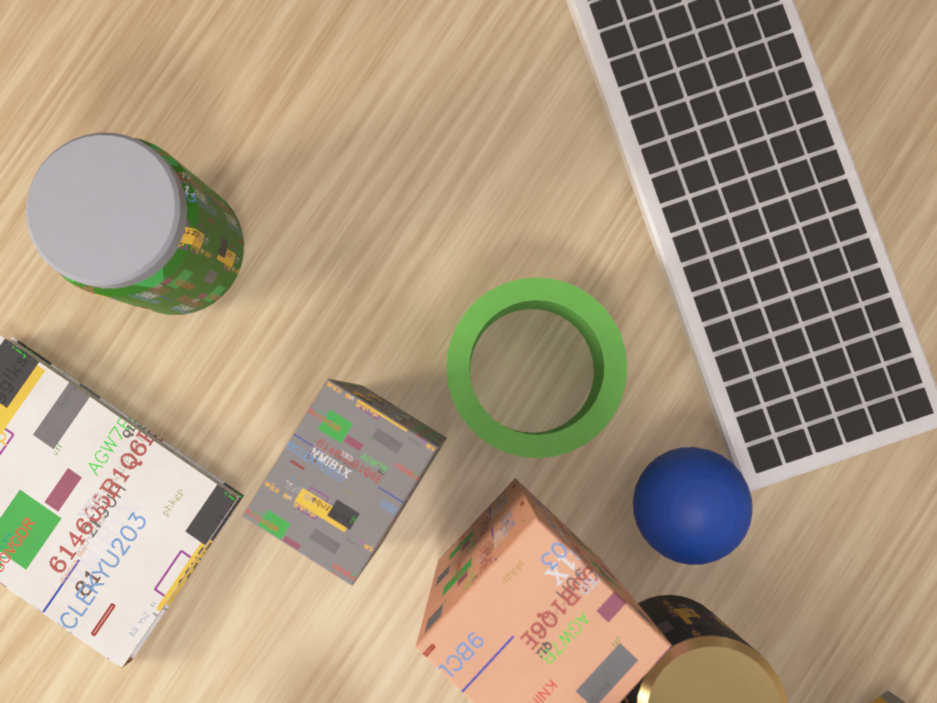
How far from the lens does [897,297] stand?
0.56 meters

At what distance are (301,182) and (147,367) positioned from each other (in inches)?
5.86

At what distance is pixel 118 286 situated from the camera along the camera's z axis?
1.530ft

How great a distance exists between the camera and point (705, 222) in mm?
562

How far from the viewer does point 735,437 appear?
1.819ft

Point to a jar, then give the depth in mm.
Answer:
(134, 225), 457 mm

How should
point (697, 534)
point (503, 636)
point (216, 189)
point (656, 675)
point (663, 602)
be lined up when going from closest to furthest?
1. point (503, 636)
2. point (656, 675)
3. point (697, 534)
4. point (663, 602)
5. point (216, 189)

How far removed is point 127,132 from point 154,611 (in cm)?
29.4

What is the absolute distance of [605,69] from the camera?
0.57 metres

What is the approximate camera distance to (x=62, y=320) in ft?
1.89

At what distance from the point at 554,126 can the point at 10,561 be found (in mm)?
421

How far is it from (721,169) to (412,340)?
21.4cm

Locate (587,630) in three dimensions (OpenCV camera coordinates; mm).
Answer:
(46, 108, 359)

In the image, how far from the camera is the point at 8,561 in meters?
0.55

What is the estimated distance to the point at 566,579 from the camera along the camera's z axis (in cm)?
36.1

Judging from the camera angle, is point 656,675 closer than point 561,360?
Yes

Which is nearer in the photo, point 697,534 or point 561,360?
point 697,534

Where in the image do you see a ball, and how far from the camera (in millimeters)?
(693, 505), 501 millimeters

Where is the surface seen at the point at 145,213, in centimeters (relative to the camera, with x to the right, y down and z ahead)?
(-15.9, -6.8, 45.8)
